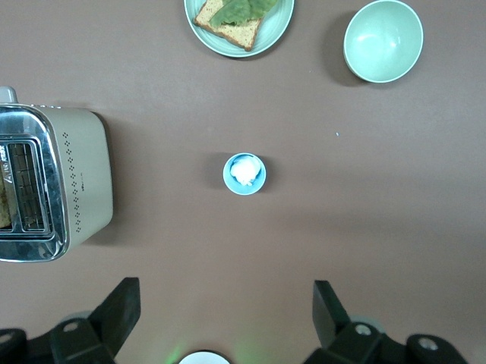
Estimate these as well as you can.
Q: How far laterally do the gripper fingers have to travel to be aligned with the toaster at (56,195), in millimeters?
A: Just about 283 mm left.
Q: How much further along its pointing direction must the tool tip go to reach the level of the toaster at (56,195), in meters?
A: Close to 0.29 m.
